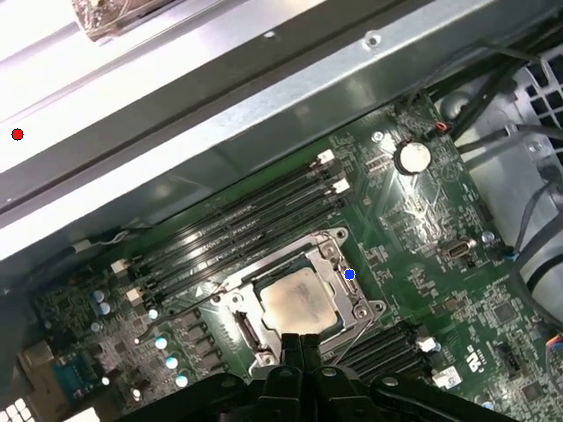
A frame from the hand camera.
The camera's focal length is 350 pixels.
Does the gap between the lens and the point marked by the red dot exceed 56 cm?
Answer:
no
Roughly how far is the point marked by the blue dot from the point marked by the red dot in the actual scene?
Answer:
26.3 cm
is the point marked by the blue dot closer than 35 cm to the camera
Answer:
yes
